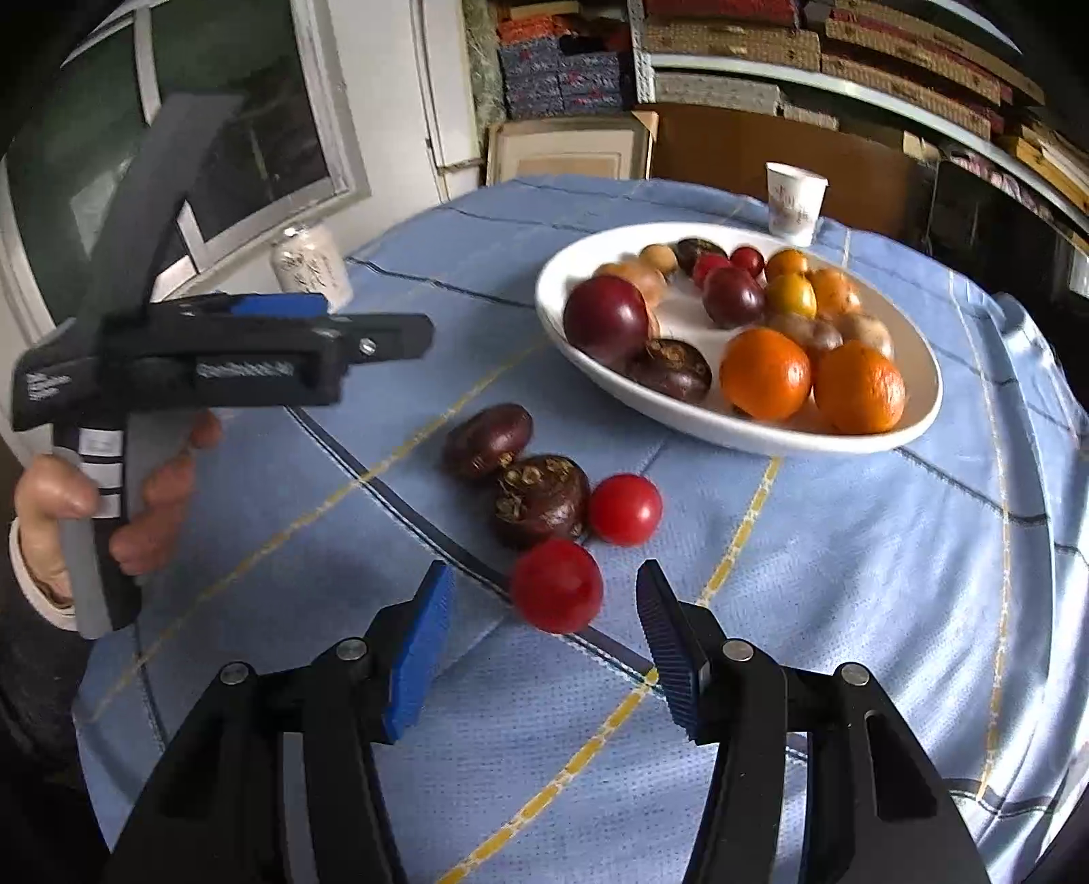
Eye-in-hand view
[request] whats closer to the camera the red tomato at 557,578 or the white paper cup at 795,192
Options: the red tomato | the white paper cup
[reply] the red tomato
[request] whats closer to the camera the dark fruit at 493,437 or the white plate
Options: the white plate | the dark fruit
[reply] the dark fruit
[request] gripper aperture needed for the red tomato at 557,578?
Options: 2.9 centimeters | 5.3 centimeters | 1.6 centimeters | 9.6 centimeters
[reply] 2.9 centimeters
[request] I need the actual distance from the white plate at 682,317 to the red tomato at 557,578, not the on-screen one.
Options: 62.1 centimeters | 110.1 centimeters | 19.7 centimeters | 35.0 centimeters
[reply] 19.7 centimeters
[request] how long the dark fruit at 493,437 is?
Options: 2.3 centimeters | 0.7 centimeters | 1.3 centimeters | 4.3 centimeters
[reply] 4.3 centimeters
